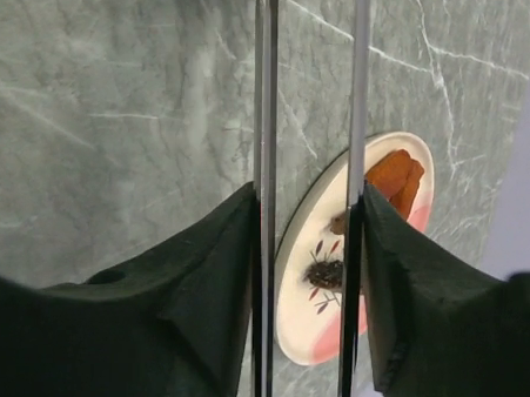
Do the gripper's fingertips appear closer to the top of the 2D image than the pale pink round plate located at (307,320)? yes
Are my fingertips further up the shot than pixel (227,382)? yes
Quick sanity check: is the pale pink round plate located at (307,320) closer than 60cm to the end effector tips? yes
